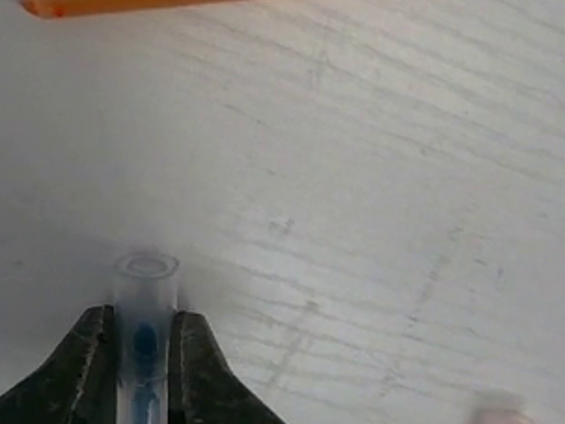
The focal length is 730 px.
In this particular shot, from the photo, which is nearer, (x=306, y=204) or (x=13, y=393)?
(x=13, y=393)

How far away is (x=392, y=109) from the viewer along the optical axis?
14.6cm

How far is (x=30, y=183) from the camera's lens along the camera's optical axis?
13.4cm

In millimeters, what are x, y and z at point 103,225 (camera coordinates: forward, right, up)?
(140, -35, -3)

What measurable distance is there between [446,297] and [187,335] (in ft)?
0.210

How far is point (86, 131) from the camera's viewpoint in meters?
0.133

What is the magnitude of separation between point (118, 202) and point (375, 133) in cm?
5.2

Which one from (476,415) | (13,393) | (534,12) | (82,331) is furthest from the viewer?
(476,415)

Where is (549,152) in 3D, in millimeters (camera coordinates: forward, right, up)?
(157, 53, 12)

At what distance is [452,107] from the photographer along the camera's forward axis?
0.148 meters

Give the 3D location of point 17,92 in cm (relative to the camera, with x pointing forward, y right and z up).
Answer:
(12.8, -4.8, 2.2)

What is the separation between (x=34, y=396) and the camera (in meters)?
0.092

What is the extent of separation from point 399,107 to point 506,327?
57mm

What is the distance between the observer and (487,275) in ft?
0.535

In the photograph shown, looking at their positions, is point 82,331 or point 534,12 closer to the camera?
point 82,331

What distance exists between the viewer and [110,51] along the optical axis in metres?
0.130

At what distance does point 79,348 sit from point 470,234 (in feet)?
0.281

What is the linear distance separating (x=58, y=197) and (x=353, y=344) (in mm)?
71

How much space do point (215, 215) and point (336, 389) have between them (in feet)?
0.164

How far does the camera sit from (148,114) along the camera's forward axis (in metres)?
0.135

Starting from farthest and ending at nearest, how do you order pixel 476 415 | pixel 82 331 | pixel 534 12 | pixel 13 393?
pixel 476 415
pixel 534 12
pixel 82 331
pixel 13 393

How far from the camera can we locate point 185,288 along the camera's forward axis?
0.148 m

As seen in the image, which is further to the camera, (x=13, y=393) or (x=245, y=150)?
(x=245, y=150)
